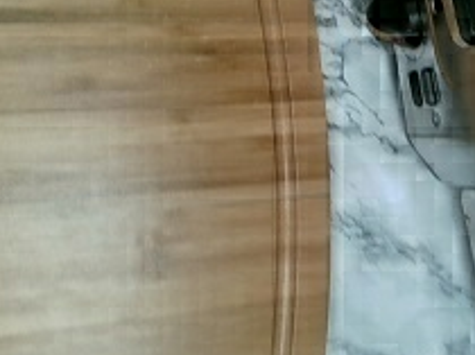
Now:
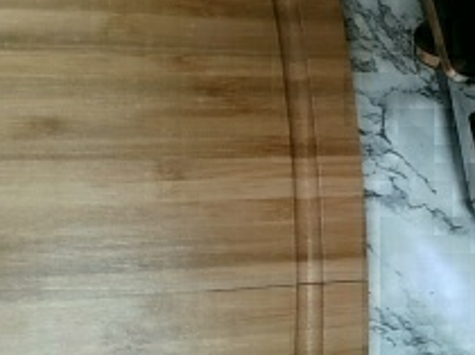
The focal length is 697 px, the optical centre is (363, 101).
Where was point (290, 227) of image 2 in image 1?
[271, 156]
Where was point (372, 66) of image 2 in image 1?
[333, 22]
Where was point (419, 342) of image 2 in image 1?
[368, 236]
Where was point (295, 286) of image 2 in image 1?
[275, 200]
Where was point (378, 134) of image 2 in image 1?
[338, 78]
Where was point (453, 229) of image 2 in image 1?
[395, 151]
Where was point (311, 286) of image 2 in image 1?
[287, 200]
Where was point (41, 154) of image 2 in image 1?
[77, 106]
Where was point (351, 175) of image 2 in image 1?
[317, 115]
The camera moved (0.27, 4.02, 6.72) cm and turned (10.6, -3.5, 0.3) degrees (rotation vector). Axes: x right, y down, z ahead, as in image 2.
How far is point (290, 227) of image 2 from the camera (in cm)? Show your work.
Match in image 1: (271, 156)
Lens distortion: small
With the camera's turn undone = (271, 156) rotated by (-10.6, 3.5, -0.3) degrees = (313, 289)
Disparity in y = 289 - 227 = 62 px
Pixels from centre = 289 - 101 = 188 px
Depth = (focal length · move down - pixels from centre · move ahead) / disparity = (697 · 4.02 - 188 · 6.72) / 62 = (2801.94 - 1263.36) / 62 = 1538.58 / 62 = 24.8 cm
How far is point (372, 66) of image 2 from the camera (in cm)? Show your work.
Match in image 1: (333, 22)
Lens distortion: small
With the camera's turn undone = (333, 22) rotated by (-10.6, 3.5, -0.3) degrees = (376, 151)
Disparity in y = 151 - 66 = 85 px
Pixels from centre = 151 - 101 = 50 px
Depth = (focal length · move down - pixels from centre · move ahead) / disparity = (697 · 4.02 - 50 · 6.72) / 85 = (2801.94 - 336) / 85 = 2465.94 / 85 = 29.0 cm
